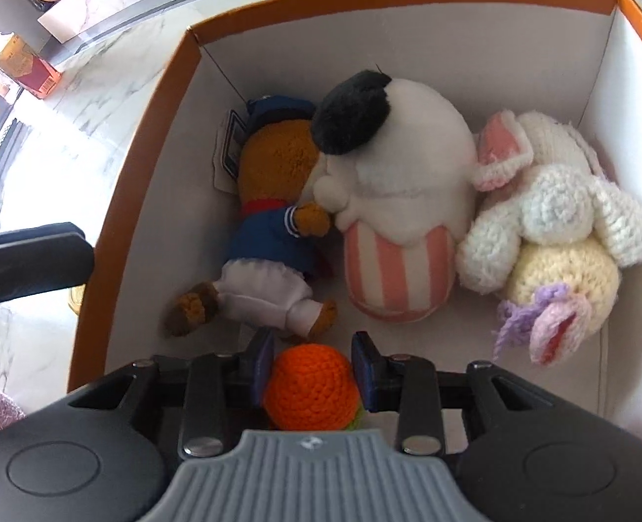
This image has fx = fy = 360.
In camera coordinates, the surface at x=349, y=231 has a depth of 161 mm.
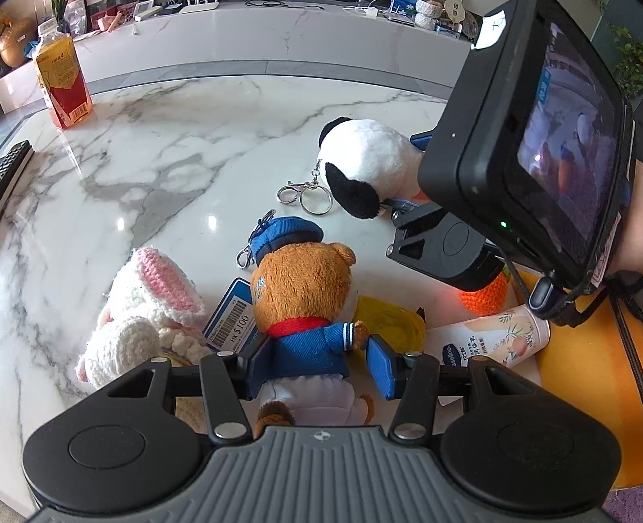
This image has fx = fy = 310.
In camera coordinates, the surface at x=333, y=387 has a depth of 142 mm.
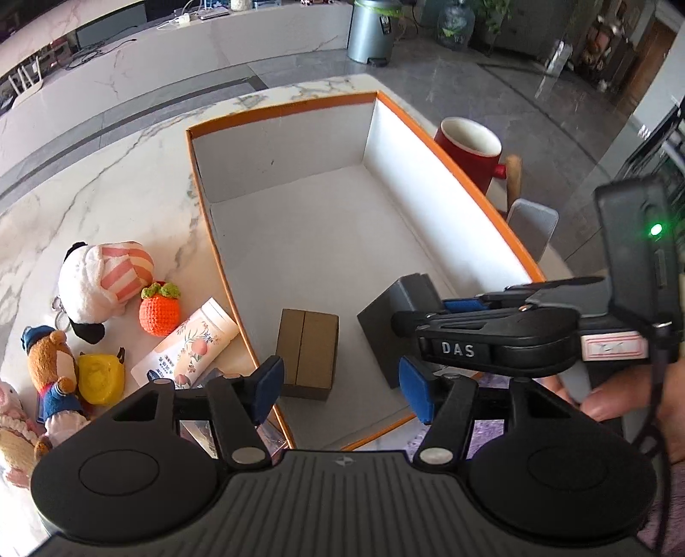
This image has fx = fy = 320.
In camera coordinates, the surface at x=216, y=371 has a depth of 245 mm.
